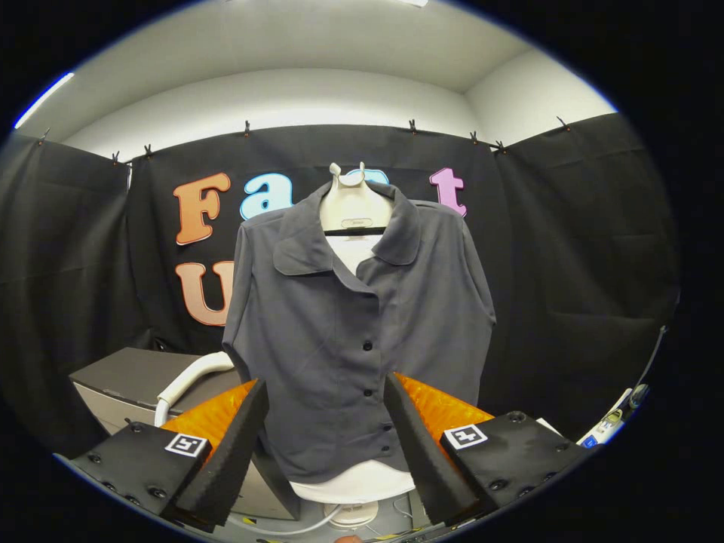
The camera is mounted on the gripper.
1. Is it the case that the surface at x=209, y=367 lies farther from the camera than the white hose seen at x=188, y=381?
yes
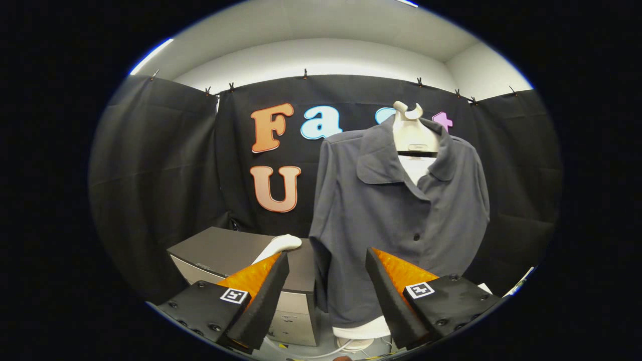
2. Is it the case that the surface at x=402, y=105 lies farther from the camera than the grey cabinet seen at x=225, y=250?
no
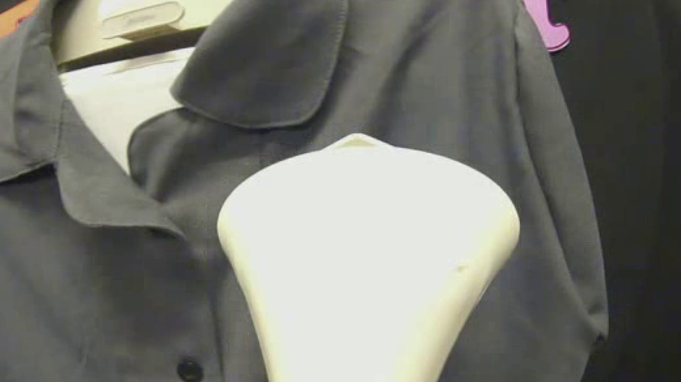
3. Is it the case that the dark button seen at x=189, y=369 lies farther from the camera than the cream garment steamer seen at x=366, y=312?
yes
